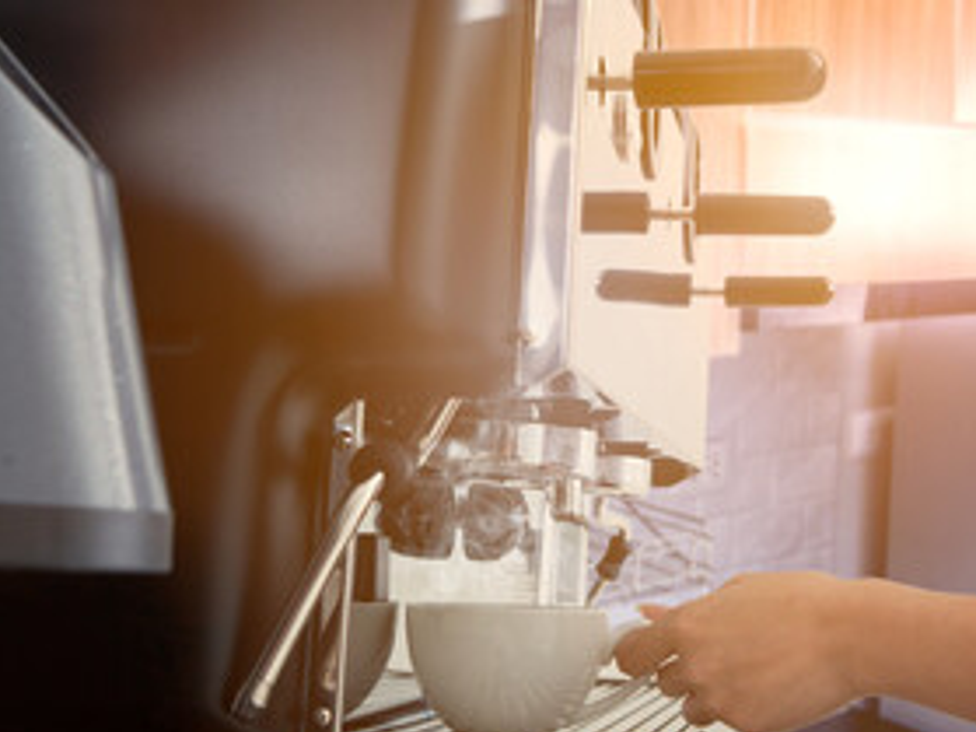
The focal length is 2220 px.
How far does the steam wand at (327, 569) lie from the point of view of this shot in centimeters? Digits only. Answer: 97.0
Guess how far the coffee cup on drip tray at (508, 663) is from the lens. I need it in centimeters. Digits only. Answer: 108.3
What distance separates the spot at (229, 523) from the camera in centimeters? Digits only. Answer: 100.0
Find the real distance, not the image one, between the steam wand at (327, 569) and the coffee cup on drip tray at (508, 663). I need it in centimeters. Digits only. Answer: 14.6
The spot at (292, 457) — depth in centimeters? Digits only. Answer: 101.6
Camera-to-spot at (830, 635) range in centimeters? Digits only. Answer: 100.3
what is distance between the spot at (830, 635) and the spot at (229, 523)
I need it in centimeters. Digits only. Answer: 27.6
